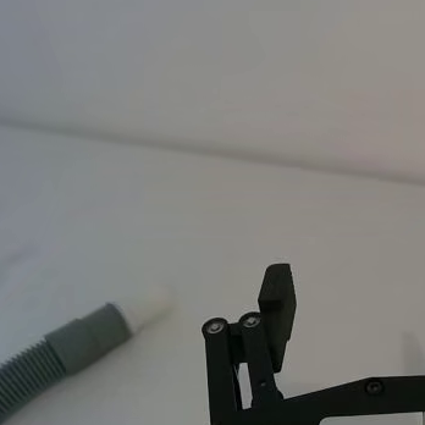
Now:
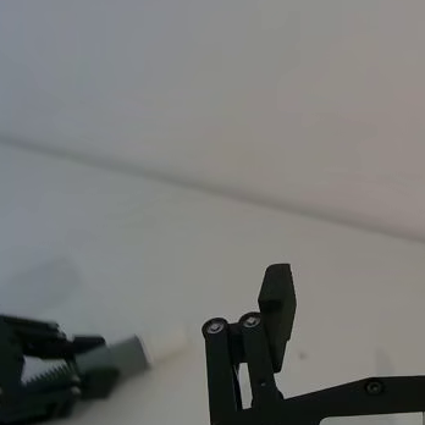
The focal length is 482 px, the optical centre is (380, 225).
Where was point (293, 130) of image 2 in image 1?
[250, 23]
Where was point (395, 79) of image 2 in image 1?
out of view
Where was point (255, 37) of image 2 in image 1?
out of view
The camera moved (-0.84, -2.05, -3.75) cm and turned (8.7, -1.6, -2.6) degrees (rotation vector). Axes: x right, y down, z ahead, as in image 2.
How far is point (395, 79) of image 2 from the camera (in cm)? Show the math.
In image 1: out of view, so can't triangulate
Depth by eye ≈ 42.4 cm
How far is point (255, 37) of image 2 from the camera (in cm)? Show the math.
In image 1: out of view, so can't triangulate
Depth by eye ≈ 43.6 cm
